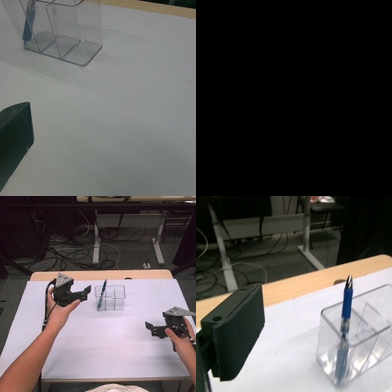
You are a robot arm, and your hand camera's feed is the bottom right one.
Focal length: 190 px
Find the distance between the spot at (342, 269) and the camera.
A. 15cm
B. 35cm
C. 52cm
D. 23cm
C
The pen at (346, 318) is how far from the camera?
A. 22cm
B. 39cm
A
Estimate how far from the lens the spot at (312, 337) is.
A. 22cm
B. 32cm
B
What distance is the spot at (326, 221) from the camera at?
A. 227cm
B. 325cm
A
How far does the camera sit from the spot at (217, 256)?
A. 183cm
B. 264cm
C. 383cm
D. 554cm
A
